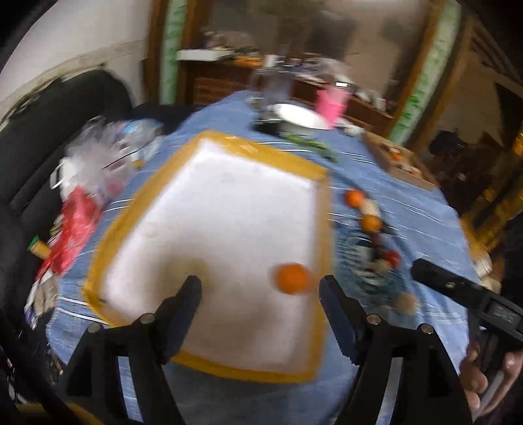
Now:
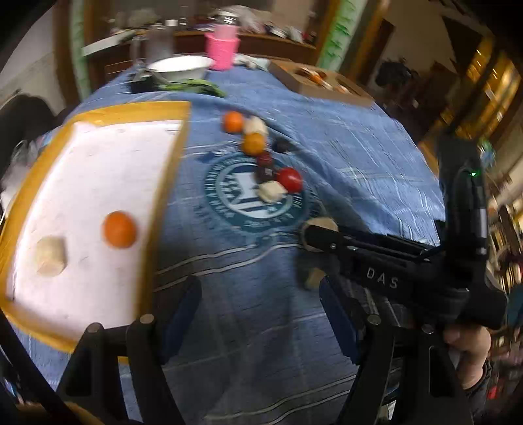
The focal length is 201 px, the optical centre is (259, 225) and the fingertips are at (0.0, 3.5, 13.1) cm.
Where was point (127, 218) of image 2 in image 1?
[303, 272]
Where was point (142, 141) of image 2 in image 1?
[280, 189]
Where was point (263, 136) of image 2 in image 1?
[378, 220]
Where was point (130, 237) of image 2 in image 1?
[303, 289]
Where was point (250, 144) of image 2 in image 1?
[368, 224]
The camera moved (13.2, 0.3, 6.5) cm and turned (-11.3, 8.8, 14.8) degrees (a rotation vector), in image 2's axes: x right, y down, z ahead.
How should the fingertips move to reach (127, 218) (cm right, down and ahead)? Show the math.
Same point in image 1: (303, 272)
Lens distortion: too large to triangulate
Depth ≈ 15.3 cm
Right of the camera ≈ -11.9 cm
Down from the camera ≈ -0.6 cm
From the fingertips = (right, down, depth) - fingertips = (-11.9, -0.6, 15.3) - (0.0, 3.5, 13.1) = (-11.9, -4.1, 2.2) cm
Between the fingers? no
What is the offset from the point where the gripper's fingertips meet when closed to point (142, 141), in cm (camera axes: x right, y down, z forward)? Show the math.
Same point in image 1: (280, 189)
Lens distortion: too large to triangulate
Depth ≈ 23.6 cm
Right of the camera ≈ -16.9 cm
Down from the camera ≈ -12.0 cm
From the fingertips = (right, down, depth) - fingertips = (-16.9, -12.0, 23.6) - (0.0, 3.5, 13.1) = (-16.9, -15.5, 10.5) cm
Between the fingers? no
